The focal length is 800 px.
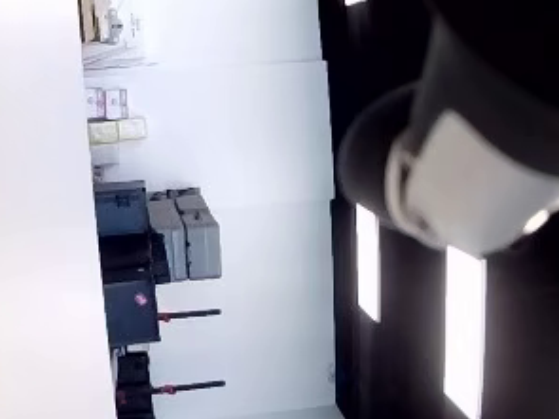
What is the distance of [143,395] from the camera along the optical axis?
3.374 m

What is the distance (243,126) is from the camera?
3487mm

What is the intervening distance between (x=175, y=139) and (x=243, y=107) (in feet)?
1.087

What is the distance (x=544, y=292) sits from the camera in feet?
8.126

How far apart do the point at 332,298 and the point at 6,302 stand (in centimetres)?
359.9

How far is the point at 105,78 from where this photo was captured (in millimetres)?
3269

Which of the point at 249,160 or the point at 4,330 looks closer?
the point at 4,330

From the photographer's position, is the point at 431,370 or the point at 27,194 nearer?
the point at 27,194

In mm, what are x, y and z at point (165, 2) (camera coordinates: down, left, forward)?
(-882, 478, 3304)

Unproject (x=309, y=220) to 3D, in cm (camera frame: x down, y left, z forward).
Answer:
(5.3, -13.9, 364.1)

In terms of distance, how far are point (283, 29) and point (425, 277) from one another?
124.2cm

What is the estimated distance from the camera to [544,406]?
7.947ft

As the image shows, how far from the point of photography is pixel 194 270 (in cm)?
308.8

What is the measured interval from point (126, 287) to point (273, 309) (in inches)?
38.05

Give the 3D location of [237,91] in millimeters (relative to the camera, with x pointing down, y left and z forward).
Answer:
(-512, 179, 3457)

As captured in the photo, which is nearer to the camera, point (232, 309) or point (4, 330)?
point (4, 330)

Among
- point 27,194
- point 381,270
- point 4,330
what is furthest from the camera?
point 381,270

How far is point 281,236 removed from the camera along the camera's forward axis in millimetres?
3622

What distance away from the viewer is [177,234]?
9.974 feet

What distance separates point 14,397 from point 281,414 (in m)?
3.667

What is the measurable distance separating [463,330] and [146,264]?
119.8 cm

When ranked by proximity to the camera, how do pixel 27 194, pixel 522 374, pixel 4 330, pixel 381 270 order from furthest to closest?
pixel 381 270 → pixel 522 374 → pixel 27 194 → pixel 4 330

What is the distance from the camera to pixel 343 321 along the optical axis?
3.761 m
